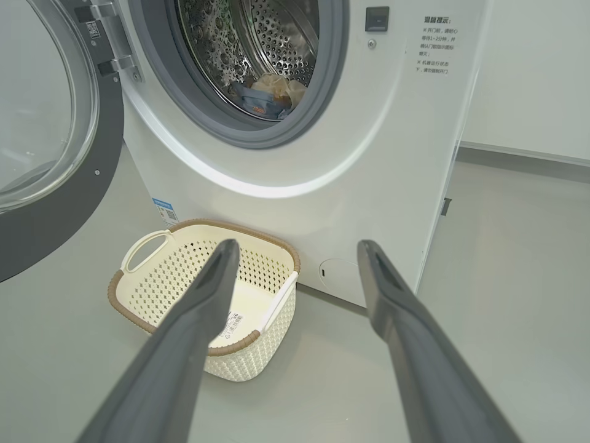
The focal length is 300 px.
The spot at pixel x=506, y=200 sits 840 mm from the camera.
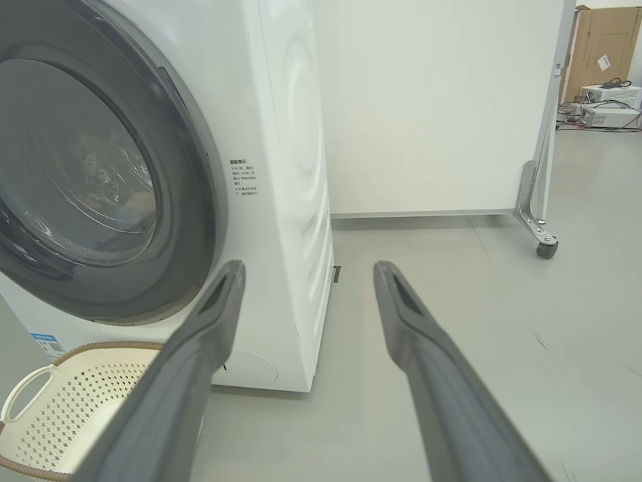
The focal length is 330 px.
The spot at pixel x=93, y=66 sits 337 mm from the camera.
